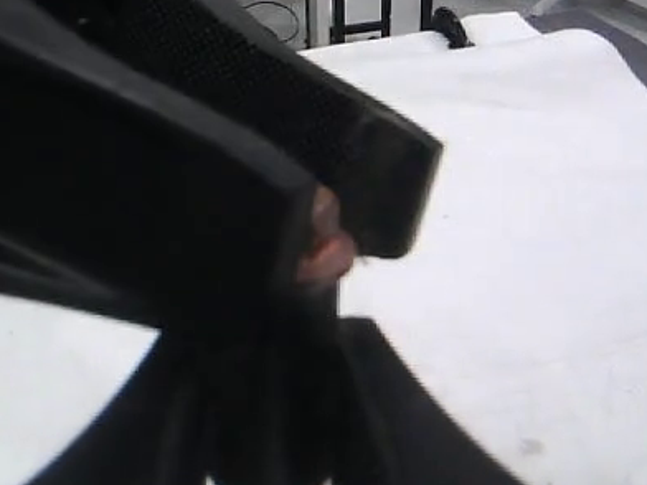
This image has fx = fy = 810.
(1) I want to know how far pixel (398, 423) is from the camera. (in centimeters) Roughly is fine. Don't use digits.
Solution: Nine centimetres.
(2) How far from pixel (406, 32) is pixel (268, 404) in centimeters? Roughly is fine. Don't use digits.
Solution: Two hundred fifty-four centimetres.
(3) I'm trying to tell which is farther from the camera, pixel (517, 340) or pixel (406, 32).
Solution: Pixel (406, 32).
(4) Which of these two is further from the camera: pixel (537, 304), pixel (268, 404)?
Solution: Pixel (537, 304).
